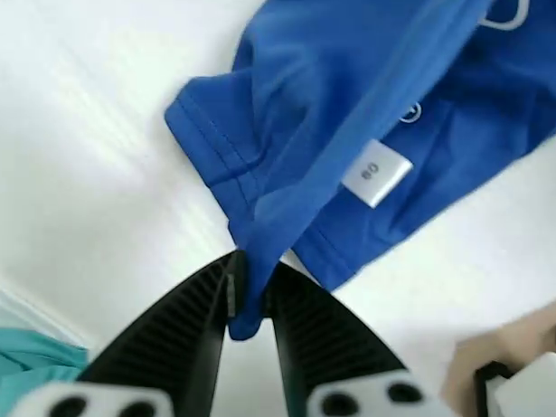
What's the camera's distance to the point at [490, 355]? Reply in plain English. Answer: It's about 25.1 centimeters away.
Which is nearer to us in this shot, the point at [549, 289] or the point at [211, 344]? Reply in plain English. Answer: The point at [211, 344] is closest.
Depth reading at the point at [194, 339]? Reply in plain English. Answer: Around 9.3 centimeters.
So how far is the point at [211, 344] from the point at [405, 180]? Reply in plain English. Answer: About 15.2 centimeters apart.
What's the distance from my viewpoint to the point at [518, 239]? Reply in plain English. Answer: Somewhere near 22.5 centimeters.
Estimate the true distance between the point at [518, 239] and the point at [549, 289]. Reply in plain English. Answer: Just about 3.7 centimeters.
How far apart are the point at [490, 355] and the point at [476, 65] in real space, point to point? Reply in plain English. Answer: Just about 16.8 centimeters.
How far from the camera would you say the point at [476, 65] is? Reply in plain English. Answer: Somewhere near 19.6 centimeters.
